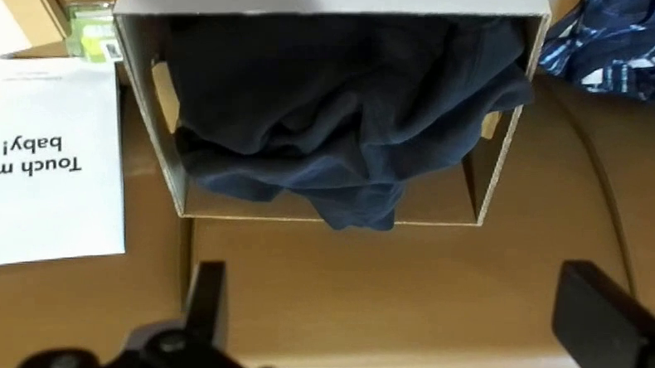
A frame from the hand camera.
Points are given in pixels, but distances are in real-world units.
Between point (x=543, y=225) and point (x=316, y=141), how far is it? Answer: They're about 16 inches apart.
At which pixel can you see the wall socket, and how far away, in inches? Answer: No wall socket in view, so I can't say.
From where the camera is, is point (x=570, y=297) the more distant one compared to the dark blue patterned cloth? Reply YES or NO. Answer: NO.
